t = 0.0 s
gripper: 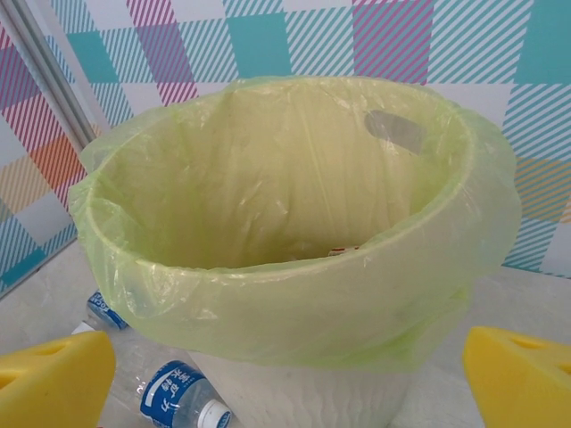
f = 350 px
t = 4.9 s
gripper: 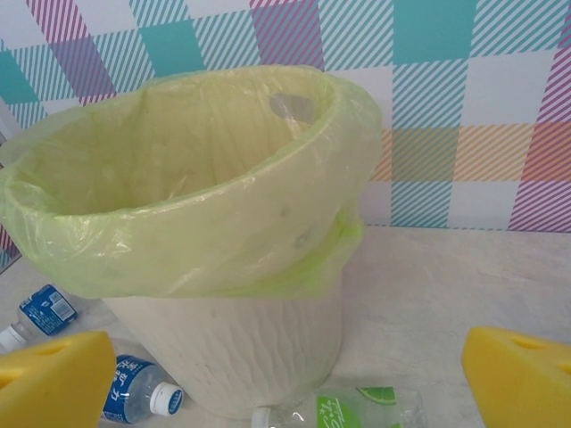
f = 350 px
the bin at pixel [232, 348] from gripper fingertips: 19.9 cm
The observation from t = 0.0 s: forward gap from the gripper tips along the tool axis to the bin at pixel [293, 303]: 5.3 cm
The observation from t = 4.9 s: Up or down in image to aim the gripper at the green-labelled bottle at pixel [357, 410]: Down
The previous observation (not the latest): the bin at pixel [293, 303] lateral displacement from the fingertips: Right 0.4 cm
